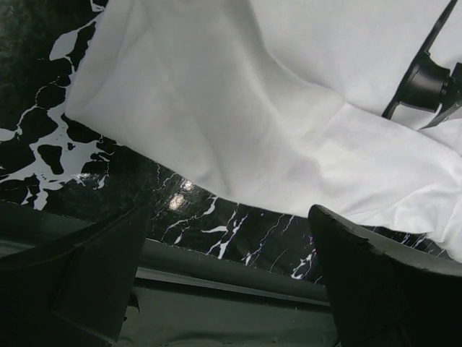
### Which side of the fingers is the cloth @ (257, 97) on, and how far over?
It's 0.016 m right.

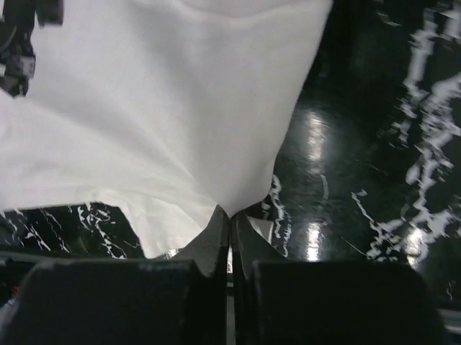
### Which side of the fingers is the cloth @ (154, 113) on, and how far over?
It's 0.063 m left.

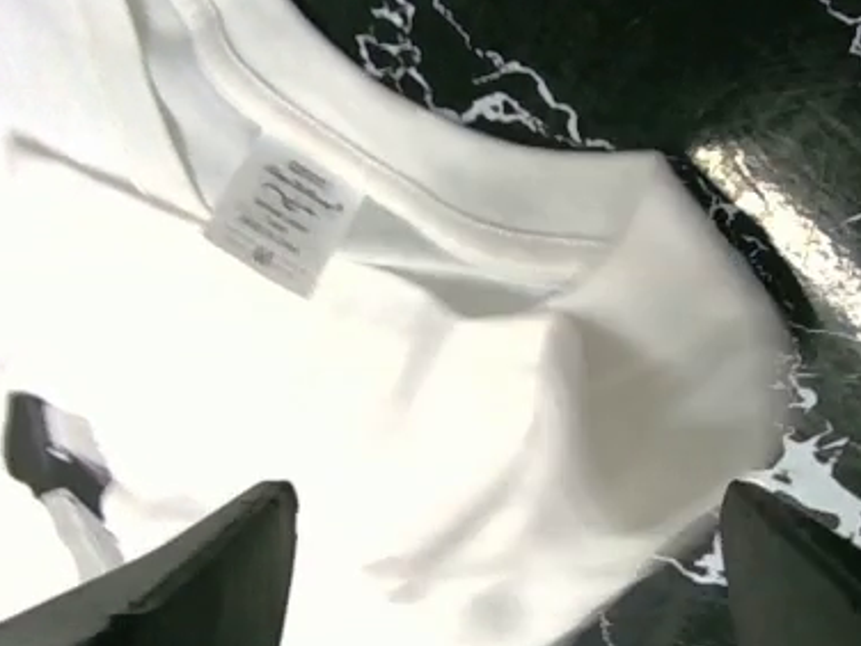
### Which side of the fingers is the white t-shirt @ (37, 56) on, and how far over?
It's 0.132 m left.

